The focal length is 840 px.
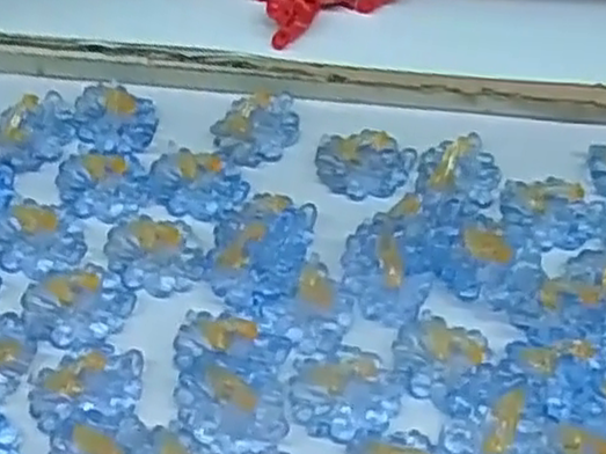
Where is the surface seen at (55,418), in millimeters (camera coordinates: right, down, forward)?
(-79, 61, 267)

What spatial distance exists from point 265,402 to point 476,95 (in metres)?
0.151

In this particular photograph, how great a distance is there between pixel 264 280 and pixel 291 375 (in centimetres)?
3.5

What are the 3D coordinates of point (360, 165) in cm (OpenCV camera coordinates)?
(2.3, -2.4, 33.0)

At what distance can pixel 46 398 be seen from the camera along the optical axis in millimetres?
271

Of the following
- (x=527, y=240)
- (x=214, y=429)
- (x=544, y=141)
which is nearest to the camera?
(x=214, y=429)

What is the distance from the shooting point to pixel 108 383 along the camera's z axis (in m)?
0.276

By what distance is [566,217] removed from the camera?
0.320 metres

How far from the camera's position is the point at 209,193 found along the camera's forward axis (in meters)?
0.320

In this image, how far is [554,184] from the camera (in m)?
0.325

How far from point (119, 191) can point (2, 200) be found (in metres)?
0.044

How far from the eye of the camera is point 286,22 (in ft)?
1.107

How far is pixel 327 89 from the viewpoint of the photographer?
1.122 feet

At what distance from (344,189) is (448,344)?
0.075 m

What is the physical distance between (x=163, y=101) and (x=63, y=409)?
0.136 metres

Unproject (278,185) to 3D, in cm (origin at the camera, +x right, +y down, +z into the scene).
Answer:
(-0.9, -1.6, 32.4)

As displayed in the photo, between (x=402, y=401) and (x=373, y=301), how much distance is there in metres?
0.037

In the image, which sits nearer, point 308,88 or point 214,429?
point 214,429

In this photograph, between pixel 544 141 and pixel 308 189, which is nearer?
pixel 308 189

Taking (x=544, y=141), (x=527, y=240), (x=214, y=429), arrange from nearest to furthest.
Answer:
1. (x=214, y=429)
2. (x=527, y=240)
3. (x=544, y=141)

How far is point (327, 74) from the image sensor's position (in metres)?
0.341

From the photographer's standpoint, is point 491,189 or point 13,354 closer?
point 13,354

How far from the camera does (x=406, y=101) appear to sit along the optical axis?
33.9 centimetres
